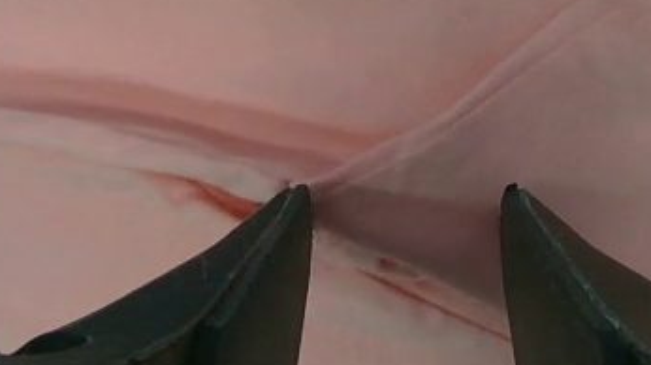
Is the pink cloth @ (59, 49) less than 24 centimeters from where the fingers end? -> Yep.
